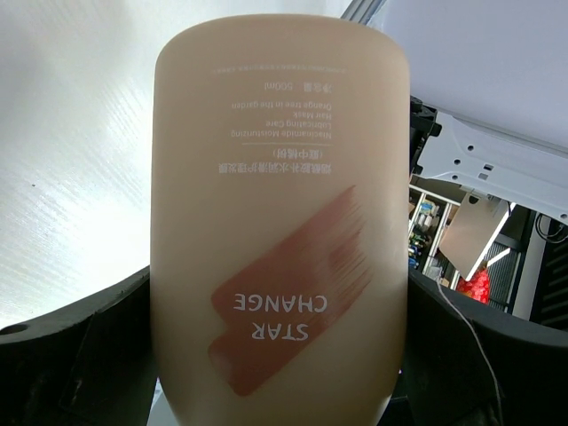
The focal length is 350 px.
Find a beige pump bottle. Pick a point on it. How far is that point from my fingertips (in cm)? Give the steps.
Where the fingertips would meet: at (280, 261), depth ≈ 14.9 cm
Beige pump bottle: at (280, 154), depth ≈ 8.7 cm
Forward = object depth − fingertip depth = 8.7 − 14.9 = -6.2 cm
Right of the fingertips ≈ 0.1 cm
Down from the fingertips ≈ -3.5 cm
Distance = √(forward² + right² + down²) = √((-6.2)² + 0.1² + (-3.5)²) = 7.1 cm
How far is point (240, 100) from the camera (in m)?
0.087
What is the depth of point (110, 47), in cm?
15.7
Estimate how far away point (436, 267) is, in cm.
376.0
